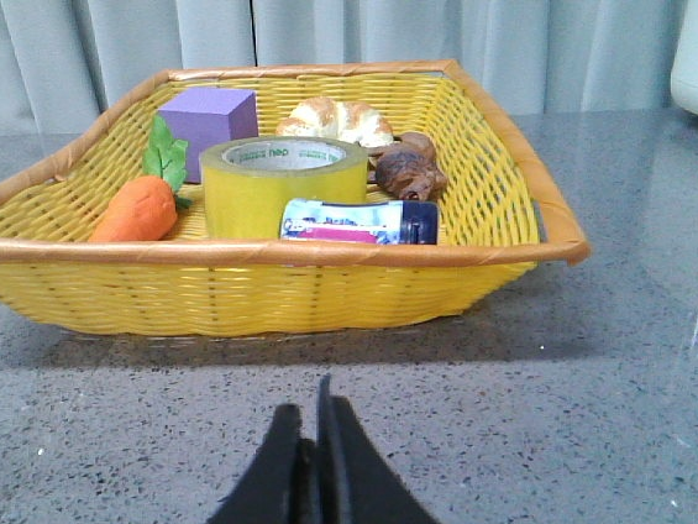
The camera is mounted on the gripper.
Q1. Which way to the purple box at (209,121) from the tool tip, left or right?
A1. The purple box at (209,121)? left.

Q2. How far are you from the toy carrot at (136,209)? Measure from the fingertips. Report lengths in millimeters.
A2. I'd put it at 292 millimeters.

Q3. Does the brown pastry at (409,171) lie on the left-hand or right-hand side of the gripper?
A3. Right, that's it.

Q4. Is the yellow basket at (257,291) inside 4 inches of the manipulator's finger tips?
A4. no

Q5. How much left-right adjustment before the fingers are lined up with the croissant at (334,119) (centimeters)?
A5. Approximately 1.9 centimeters right.

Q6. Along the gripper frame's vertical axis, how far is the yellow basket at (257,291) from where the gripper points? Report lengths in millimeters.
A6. Go 25 millimeters down.

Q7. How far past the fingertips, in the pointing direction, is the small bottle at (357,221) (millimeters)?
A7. Approx. 194 millimeters.

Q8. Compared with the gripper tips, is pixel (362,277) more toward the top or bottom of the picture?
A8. Pixel (362,277) is closer to the top edge than the gripper tips.

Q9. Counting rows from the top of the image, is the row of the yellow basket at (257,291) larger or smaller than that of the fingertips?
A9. The row number is smaller for the yellow basket at (257,291).

